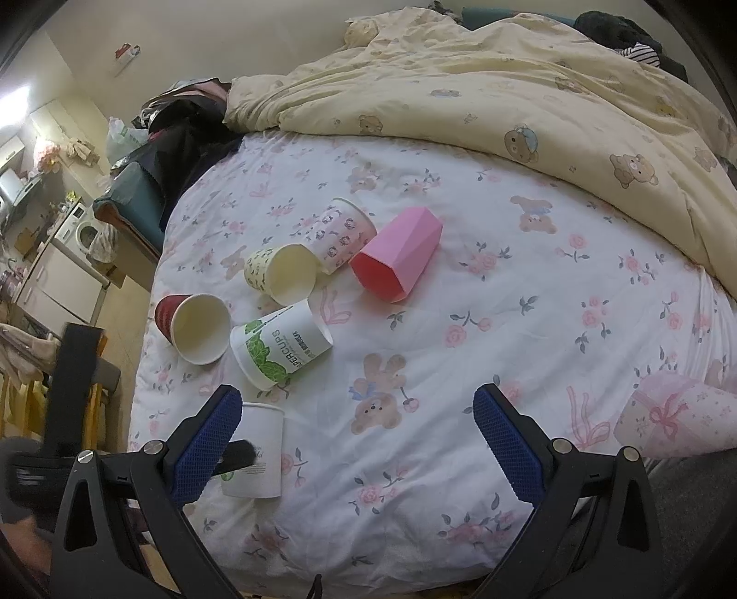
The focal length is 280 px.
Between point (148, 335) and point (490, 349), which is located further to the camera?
point (148, 335)

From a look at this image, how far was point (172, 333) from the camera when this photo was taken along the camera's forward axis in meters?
0.266

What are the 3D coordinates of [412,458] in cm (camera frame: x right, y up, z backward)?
(4.3, -11.7, -19.4)

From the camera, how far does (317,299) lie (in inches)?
12.67

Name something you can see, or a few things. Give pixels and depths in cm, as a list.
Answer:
- bear-print duvet (529, 96): 29.0 cm
- pink box (403, 249): 25.3 cm

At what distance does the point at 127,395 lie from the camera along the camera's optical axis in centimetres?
107.0

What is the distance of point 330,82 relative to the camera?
1.977 feet

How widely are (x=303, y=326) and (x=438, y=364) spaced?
122mm

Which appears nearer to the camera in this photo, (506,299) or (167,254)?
(506,299)

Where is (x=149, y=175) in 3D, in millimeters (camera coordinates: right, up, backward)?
(-543, 342, -533)

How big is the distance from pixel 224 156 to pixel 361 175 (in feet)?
1.945

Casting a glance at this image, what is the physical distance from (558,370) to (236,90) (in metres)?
1.376

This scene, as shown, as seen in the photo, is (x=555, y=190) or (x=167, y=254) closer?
(x=555, y=190)

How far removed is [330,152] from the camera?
508 mm

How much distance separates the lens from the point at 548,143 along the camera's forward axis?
24.6cm

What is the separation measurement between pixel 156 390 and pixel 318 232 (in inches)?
12.60

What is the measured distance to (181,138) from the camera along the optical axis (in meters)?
0.723

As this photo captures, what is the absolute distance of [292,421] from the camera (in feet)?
0.827
